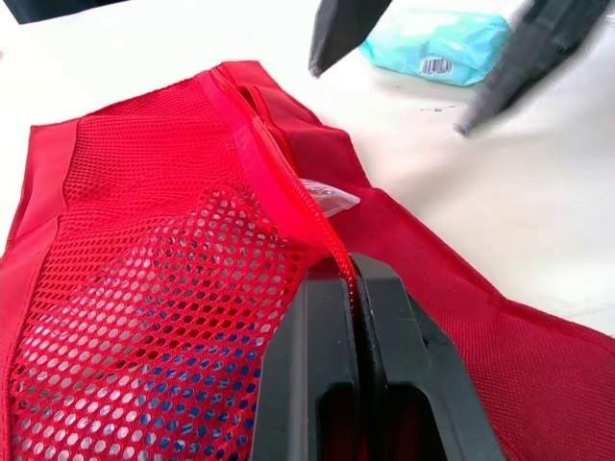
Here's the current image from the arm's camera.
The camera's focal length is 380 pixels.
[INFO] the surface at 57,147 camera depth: 23.1 cm
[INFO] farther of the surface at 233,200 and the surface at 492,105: the surface at 233,200
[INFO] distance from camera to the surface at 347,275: 7.8 cm
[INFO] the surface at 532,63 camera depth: 10.4 cm
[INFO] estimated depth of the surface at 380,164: 18.9 cm
